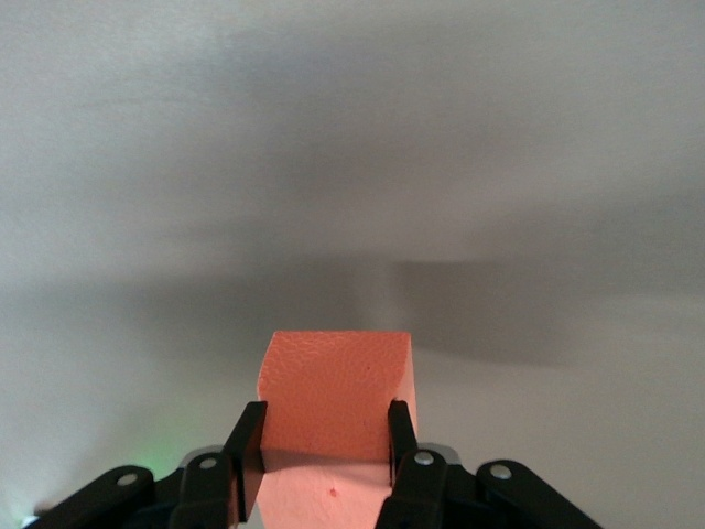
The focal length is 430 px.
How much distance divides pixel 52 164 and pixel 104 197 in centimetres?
4.0

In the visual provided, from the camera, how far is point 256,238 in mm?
267

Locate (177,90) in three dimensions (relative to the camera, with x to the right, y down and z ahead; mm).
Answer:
(-95, -94, 228)

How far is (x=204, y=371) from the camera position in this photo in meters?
0.36

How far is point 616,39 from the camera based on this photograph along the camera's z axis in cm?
16.3

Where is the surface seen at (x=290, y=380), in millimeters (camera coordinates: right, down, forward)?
(-24, 43, 159)

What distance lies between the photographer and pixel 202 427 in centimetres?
40.7

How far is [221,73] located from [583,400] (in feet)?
0.93

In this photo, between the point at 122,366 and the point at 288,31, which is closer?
the point at 288,31

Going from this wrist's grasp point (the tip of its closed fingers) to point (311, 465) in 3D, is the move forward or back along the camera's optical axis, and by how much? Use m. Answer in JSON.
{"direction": "back", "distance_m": 0.025}

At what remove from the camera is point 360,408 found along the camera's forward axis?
146 millimetres

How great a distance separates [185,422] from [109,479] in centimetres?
33.7

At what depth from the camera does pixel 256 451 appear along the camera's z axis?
0.452 feet

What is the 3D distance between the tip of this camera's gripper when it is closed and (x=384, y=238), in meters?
0.11

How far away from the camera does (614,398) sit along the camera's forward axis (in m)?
0.26

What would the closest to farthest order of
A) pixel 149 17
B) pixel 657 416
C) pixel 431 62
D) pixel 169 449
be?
1. pixel 431 62
2. pixel 149 17
3. pixel 657 416
4. pixel 169 449

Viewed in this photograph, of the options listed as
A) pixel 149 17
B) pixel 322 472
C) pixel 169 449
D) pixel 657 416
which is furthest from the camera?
pixel 169 449

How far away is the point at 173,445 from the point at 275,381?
14.03 inches

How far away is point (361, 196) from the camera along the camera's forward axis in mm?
231

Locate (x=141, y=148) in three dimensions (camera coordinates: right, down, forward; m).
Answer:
(-0.129, -0.071, 0.255)

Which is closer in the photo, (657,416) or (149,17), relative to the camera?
(149,17)

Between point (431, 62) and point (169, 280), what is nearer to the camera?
point (431, 62)

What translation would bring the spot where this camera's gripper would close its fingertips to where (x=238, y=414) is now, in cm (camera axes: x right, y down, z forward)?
(-9.3, 7.2, 21.4)

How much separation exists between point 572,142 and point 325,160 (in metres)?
0.12

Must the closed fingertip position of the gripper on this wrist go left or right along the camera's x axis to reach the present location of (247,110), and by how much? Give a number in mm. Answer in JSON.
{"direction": "left", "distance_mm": 46}

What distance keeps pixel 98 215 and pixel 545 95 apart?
0.29 m

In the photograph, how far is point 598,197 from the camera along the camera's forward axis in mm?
197
